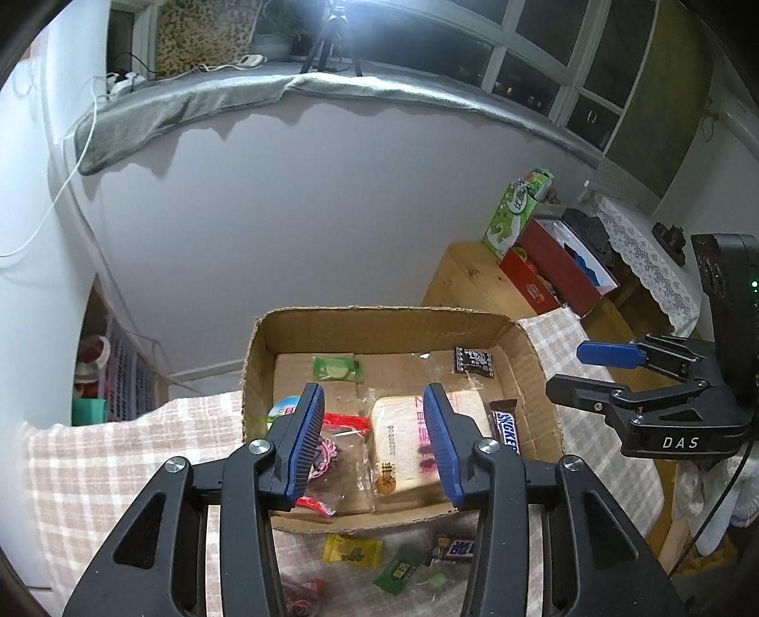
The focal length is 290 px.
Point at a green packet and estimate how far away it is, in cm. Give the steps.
Location: (328, 369)
Endpoints: (312, 368), (362, 370)
Size in pixels = sqrt((362 - 312)^2 + (370 - 368)^2) = 50 px
Physical size: about 4.8 cm
Depth = focal length * physical size / size in pixels = 290 * 4.8 / 50 = 27.8 cm
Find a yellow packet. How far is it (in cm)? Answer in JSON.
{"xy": [362, 551], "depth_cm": 17.6}
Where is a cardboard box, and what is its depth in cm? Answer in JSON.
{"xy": [388, 339], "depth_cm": 28.3}
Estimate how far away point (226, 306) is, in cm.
70.2
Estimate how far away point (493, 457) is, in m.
0.072
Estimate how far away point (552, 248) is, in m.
0.685
